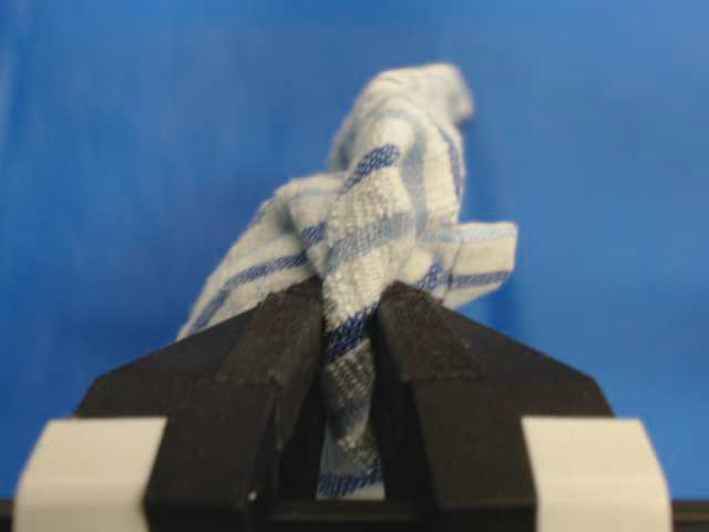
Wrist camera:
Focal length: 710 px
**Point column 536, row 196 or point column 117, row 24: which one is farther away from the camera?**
It would be point column 117, row 24.

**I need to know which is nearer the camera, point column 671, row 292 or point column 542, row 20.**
Should be point column 671, row 292.

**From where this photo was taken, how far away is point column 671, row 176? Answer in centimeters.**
Somewhere near 38.3 centimeters.

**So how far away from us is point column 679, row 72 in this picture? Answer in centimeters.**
Depth: 41.6 centimeters.

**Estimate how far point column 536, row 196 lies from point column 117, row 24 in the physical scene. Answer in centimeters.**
Roughly 27.7 centimeters.

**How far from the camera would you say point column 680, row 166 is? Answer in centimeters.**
Close to 38.6 centimeters.

